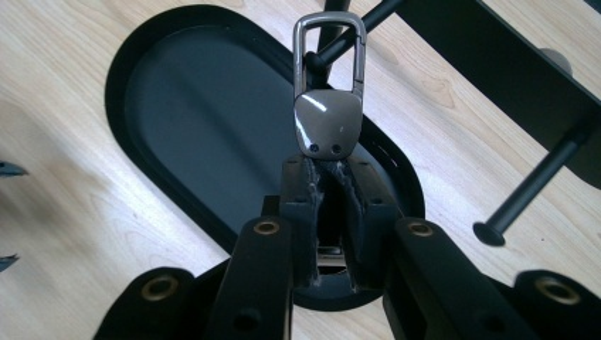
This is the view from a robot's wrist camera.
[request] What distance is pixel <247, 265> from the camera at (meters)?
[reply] Around 0.061 m.
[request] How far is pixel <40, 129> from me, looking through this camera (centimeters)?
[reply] Around 27.5 cm.
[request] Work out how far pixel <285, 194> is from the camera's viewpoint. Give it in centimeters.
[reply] Around 8.3 cm.
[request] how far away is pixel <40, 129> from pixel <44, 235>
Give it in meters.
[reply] Around 0.095 m.
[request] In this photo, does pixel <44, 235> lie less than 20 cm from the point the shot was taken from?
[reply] No.
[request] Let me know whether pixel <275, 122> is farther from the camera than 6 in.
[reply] Yes.
